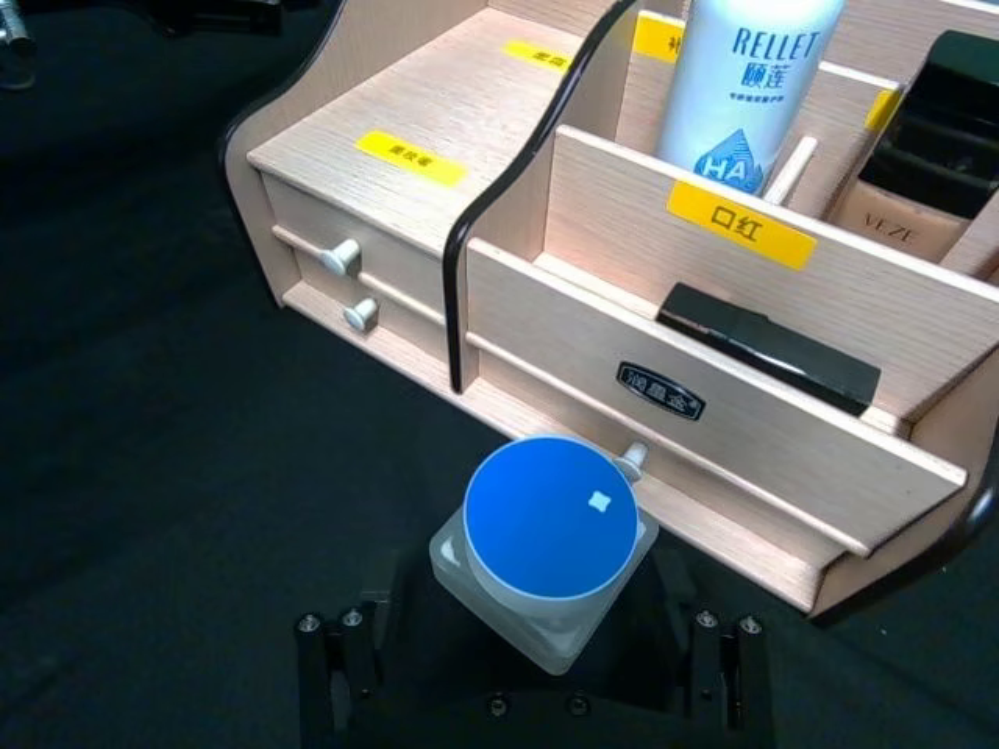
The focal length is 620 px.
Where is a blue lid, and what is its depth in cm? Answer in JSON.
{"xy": [550, 506], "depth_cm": 18.7}
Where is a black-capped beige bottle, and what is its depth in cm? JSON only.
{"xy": [927, 178], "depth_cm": 19.3}
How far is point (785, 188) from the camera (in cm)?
21.3
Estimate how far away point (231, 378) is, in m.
0.282
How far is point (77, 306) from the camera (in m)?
0.308
